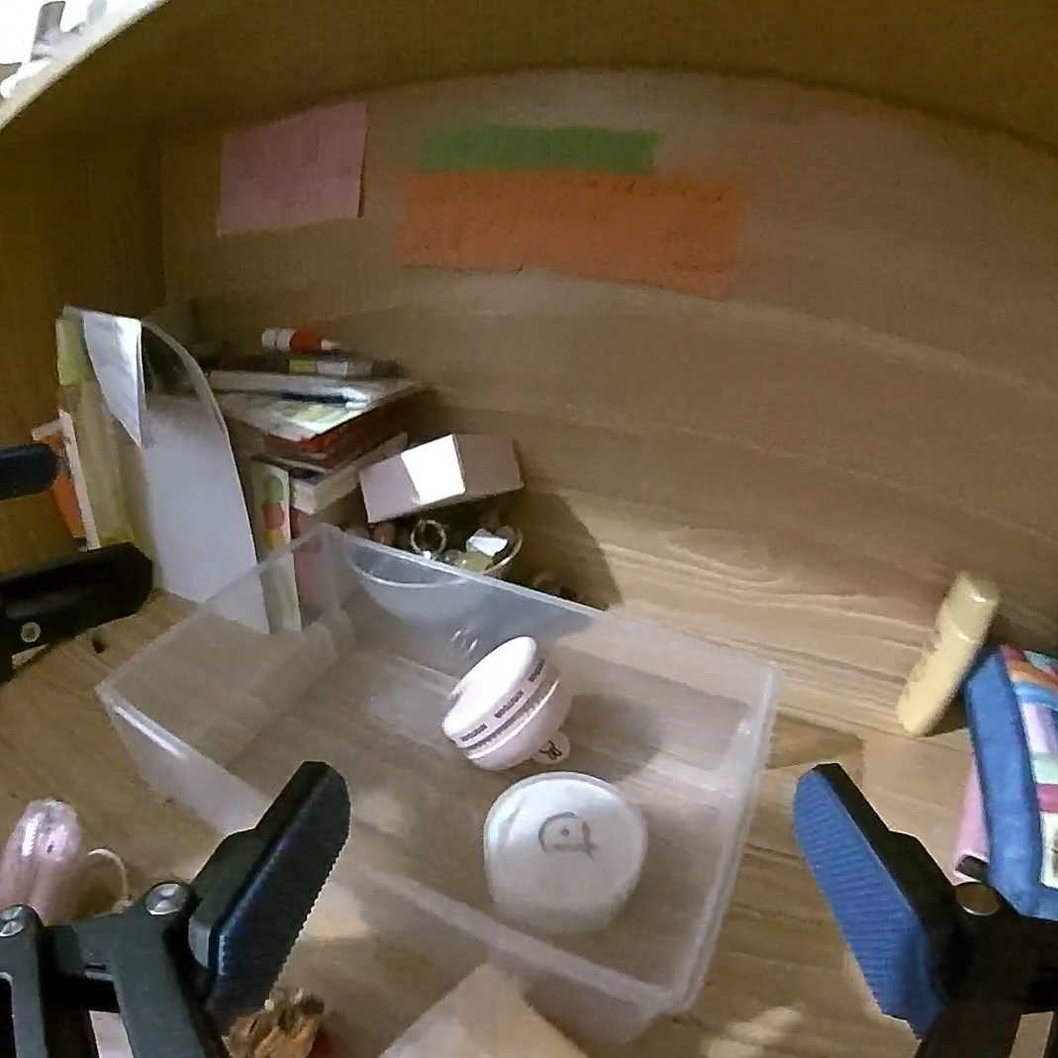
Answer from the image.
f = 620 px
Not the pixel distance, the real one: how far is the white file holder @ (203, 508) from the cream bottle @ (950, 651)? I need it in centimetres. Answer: Roughly 44 centimetres
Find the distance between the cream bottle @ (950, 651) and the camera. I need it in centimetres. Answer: Roughly 29 centimetres
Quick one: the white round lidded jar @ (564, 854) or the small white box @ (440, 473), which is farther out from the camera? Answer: The small white box
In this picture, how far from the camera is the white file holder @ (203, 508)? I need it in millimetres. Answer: Roughly 328 millimetres
